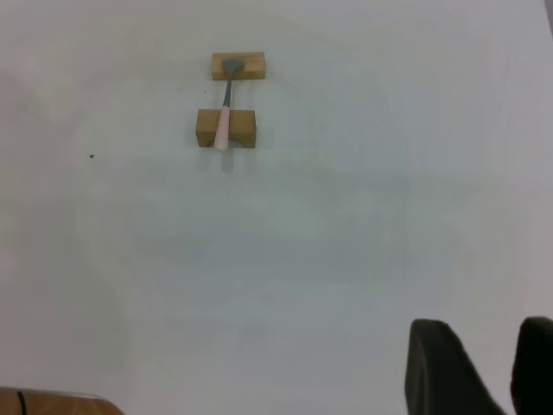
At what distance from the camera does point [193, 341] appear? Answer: approx. 0.465 m
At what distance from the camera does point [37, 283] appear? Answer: approx. 0.490 m
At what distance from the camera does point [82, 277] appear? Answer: approx. 0.493 m
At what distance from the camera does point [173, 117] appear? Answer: approx. 0.585 m
